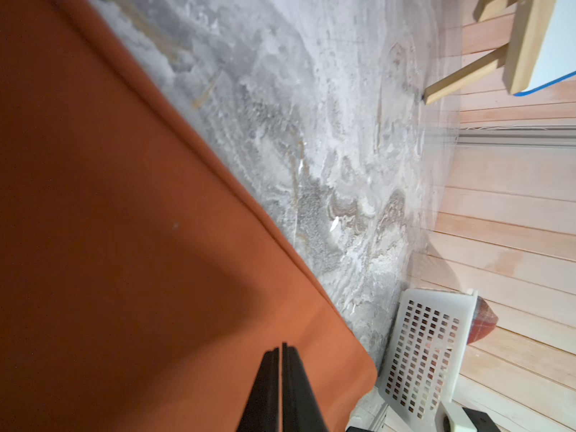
Is the point at 320,160 at a shallower depth than the point at 262,149? (Y/N) N
How distant is the point at 379,38 from the point at 179,271 (millimetres)? 190 mm
The point at 358,175 and the point at 262,149: distance (millimetres)? 108 mm
Can you tell how far the point at 179,271 is from the camera (millimetres)? 82 mm
Looking at this photo, what's the depth of the point at 379,38 (millimetres)? 172 mm
How far off is the point at 90,398 from whoever took this picture (millimetres)? 67 mm
